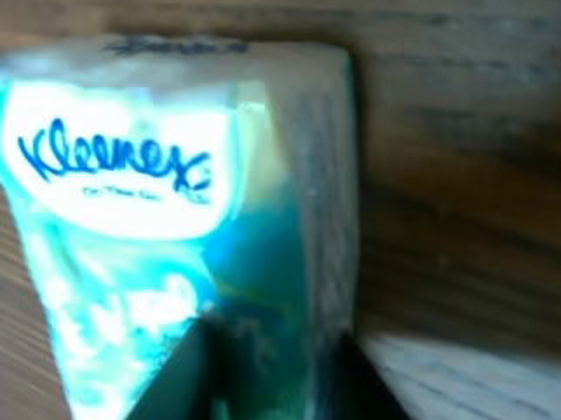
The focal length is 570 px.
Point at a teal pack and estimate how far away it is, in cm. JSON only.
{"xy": [166, 143], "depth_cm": 7.1}
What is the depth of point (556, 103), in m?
0.075
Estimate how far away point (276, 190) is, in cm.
7.2
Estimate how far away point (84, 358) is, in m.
0.092
